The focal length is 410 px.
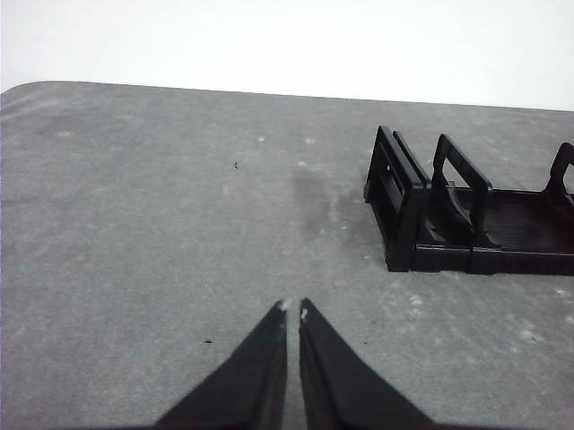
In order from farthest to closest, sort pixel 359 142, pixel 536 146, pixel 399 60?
pixel 399 60, pixel 536 146, pixel 359 142

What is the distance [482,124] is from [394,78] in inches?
6.56

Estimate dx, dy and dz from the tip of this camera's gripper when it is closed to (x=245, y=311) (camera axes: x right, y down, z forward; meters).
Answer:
(-0.034, 0.036, 0.154)

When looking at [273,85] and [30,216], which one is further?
[273,85]

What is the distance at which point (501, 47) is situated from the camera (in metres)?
0.695

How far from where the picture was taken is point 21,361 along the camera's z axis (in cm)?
23.2

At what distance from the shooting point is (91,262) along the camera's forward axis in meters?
0.308

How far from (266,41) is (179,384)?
582 mm

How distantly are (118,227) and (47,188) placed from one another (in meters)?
0.103

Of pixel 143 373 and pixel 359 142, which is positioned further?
pixel 359 142

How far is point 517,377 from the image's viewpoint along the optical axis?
0.251 metres

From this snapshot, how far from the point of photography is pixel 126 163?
44.7 cm

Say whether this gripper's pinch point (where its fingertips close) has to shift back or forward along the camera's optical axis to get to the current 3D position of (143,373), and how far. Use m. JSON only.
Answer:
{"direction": "forward", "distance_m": 0.109}

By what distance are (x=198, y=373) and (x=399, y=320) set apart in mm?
138

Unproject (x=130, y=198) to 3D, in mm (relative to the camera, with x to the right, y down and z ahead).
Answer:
(-155, -16, 388)

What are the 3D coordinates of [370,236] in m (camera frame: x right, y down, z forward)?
(0.070, 0.019, 0.367)

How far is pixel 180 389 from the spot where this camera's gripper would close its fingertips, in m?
0.138

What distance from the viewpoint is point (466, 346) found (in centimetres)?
26.8

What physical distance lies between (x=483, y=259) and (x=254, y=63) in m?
0.512

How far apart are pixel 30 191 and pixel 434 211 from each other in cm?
38.4

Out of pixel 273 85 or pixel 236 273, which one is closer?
pixel 236 273

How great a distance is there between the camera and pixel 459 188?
16.36 inches

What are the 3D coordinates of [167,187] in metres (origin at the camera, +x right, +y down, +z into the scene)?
(-0.127, -0.028, 0.410)

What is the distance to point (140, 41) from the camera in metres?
0.660

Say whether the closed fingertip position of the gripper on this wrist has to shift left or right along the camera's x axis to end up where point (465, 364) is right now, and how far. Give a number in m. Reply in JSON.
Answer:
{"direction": "right", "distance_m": 0.107}

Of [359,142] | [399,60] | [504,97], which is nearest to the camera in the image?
[359,142]

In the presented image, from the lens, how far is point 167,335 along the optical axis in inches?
10.05
